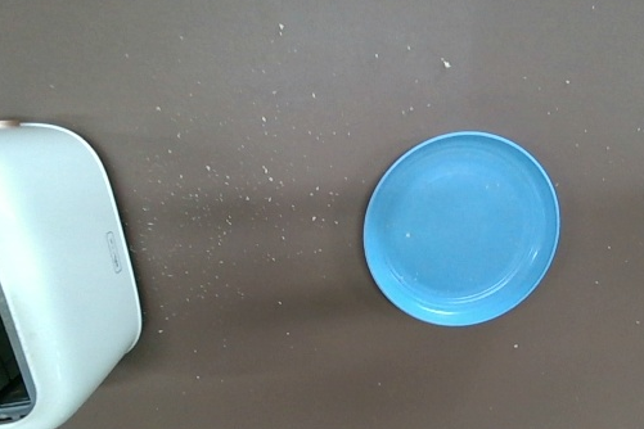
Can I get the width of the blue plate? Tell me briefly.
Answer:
About 0.198 m, judging by the image.
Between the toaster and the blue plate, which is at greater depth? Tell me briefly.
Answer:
Probably the blue plate.
